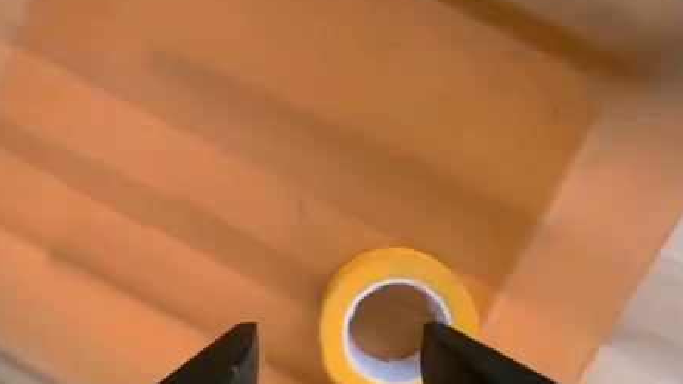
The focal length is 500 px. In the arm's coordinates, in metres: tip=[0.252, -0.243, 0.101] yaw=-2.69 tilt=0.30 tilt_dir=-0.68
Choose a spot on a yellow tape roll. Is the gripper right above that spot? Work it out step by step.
Yellow tape roll: pixel (395, 325)
Going straight down, the gripper lands at: (355, 286)
Gap right in the picture: about 0.017 m
Gap up in the picture: about -0.020 m
Picture right, in the arm's axes = (cos(yaw), sin(yaw)) = (cos(-2.69), sin(-2.69)) = (-0.900, -0.436)
Picture up, in the arm's axes = (-sin(yaw), cos(yaw)) = (0.436, -0.900)
Move = gap right * picture right + gap up * picture up = 0.017 * (-0.900, -0.436) + (-0.020) * (0.436, -0.900) = (-0.024, 0.011) m
Goal = tip + move = (0.252, -0.243) + (-0.024, 0.011) = (0.228, -0.232) m
Length of the move = sqrt((-0.024)^2 + 0.011^2) = 0.026 m
Lined up (within 0.02 m)? 0.026 >= 0.02, so no
